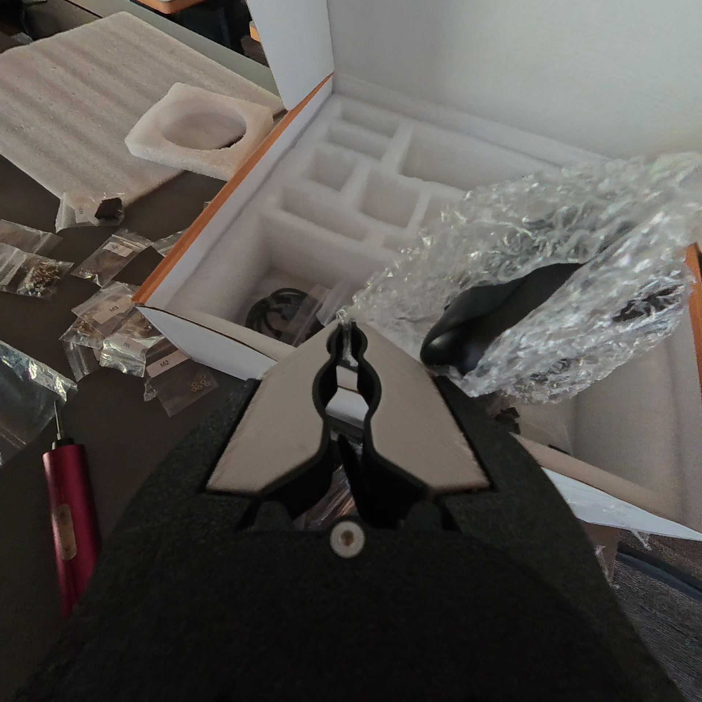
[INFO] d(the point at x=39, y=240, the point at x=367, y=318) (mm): 332
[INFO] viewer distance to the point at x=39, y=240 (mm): 269
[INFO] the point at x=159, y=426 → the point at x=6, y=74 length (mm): 491
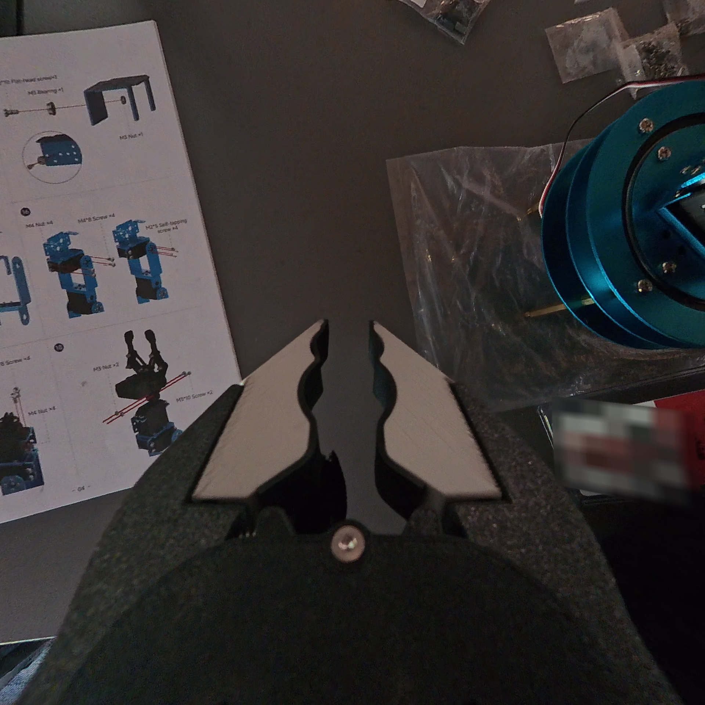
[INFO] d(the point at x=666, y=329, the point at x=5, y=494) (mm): 359
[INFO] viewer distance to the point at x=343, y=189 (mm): 196
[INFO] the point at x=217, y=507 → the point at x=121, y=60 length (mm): 278
